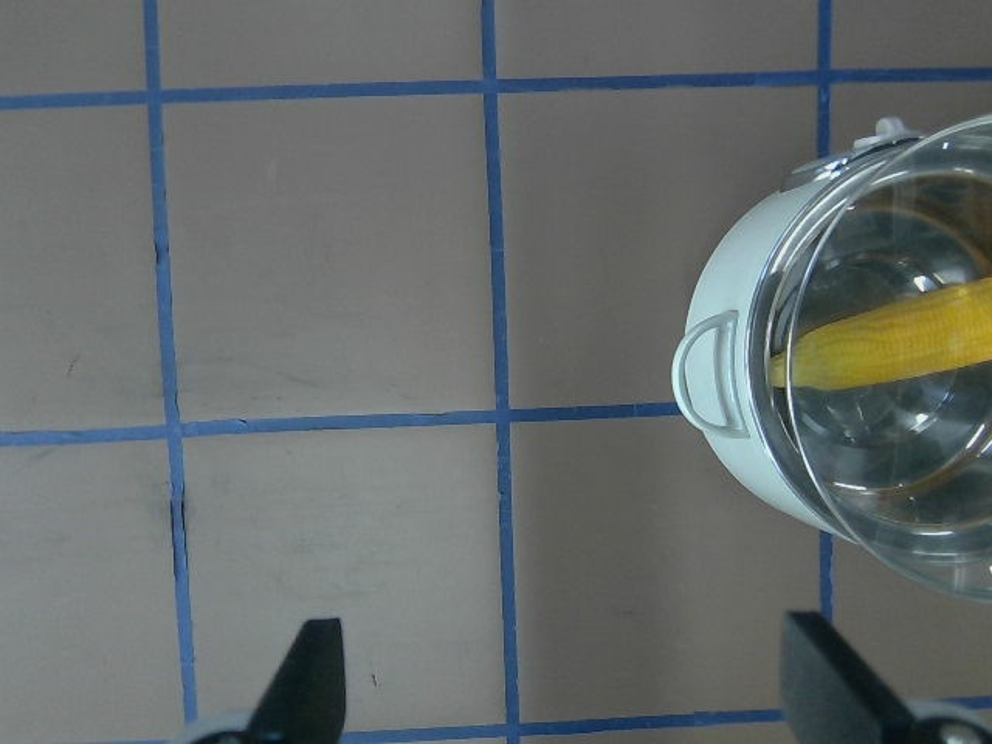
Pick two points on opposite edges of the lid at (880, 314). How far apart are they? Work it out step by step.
Physical size: about 21.8 cm
Edge pixels: (880, 166), (880, 558)
Size in the image = 558 - 166 = 392 px
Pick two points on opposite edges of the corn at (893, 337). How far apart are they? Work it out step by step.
Physical size: about 4.6 cm
Edge pixels: (886, 306), (903, 378)
Size in the image = sqrt((903 - 886)^2 + (378 - 306)^2) = 74 px
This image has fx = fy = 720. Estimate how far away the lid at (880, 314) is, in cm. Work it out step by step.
Depth = focal length * physical size / size in the image = 720 * 21.8 / 392 = 40.0 cm
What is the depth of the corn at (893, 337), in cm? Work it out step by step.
Depth = focal length * physical size / size in the image = 720 * 4.6 / 74 = 44.8 cm
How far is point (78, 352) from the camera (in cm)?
51.5
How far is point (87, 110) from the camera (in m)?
0.506
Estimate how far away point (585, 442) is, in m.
0.527
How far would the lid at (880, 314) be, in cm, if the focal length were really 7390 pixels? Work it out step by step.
Depth = focal length * physical size / size in the image = 7390 * 21.8 / 392 = 411.0 cm
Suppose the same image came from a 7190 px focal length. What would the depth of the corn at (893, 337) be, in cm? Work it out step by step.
Depth = focal length * physical size / size in the image = 7190 * 4.6 / 74 = 446.9 cm
